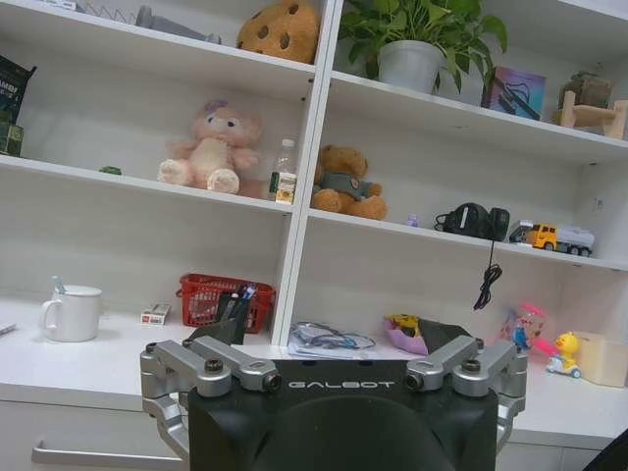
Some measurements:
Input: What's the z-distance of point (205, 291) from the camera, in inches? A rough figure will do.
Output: ~38 in
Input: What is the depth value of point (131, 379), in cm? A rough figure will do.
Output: ~62 cm
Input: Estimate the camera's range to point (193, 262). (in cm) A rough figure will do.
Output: ~113 cm
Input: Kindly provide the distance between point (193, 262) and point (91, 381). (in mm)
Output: ~558 mm
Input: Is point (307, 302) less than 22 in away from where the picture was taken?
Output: No
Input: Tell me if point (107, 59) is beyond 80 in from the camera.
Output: No
